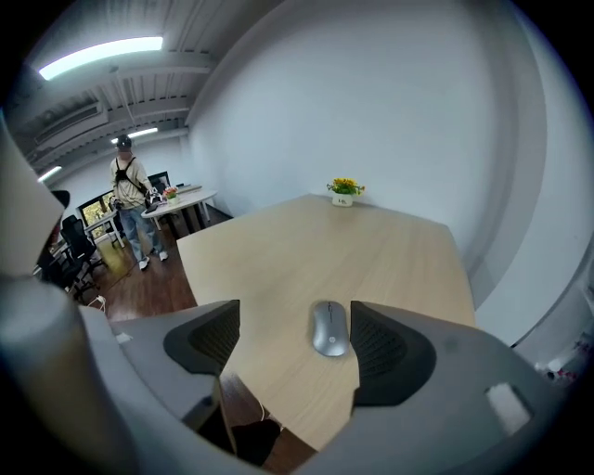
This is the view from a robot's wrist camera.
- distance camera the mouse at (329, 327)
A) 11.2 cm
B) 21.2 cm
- B
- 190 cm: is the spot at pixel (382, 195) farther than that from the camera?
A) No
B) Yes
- A
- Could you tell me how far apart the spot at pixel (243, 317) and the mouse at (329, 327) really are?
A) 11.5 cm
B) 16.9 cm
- B
